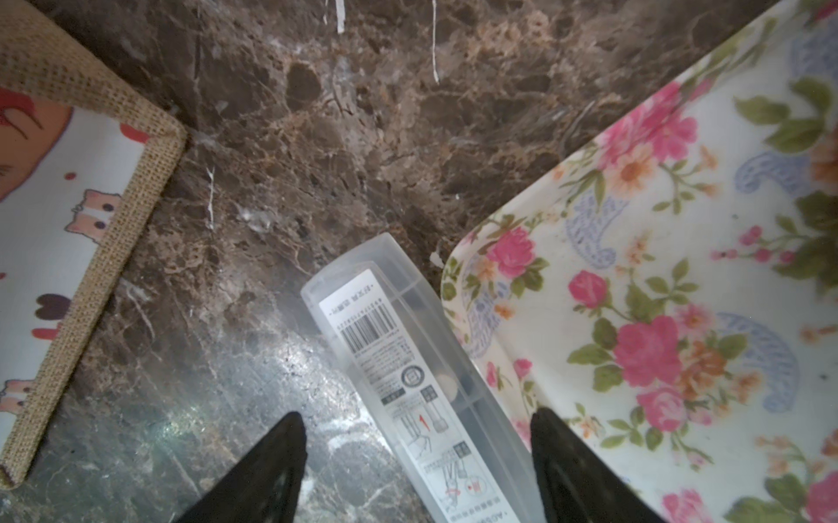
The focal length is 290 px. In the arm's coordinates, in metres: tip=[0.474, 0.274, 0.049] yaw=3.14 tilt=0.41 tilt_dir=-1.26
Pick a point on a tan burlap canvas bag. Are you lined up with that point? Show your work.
Tan burlap canvas bag: pixel (71, 73)
Going straight down, the gripper lands at: (423, 406)
Offset right in the picture ≈ -0.115 m
Offset up in the picture ≈ 0.108 m
Picture right, in the arm's axes = (cos(yaw), sin(yaw)) = (cos(3.14), sin(3.14)) = (-1.000, 0.002)
Picture up, in the arm's axes = (-sin(yaw), cos(yaw)) = (-0.002, -1.000)
Move = offset right × picture right + offset up × picture up = -0.115 × (-1.000, 0.002) + 0.108 × (-0.002, -1.000) = (0.115, -0.108) m
Goal = tip + move = (0.474, 0.274) + (0.115, -0.108) = (0.589, 0.166) m
Distance to move = √(0.115² + (-0.108)²) = 0.158 m
Lined up (within 0.02 m)? 0.158 ≥ 0.02, so no
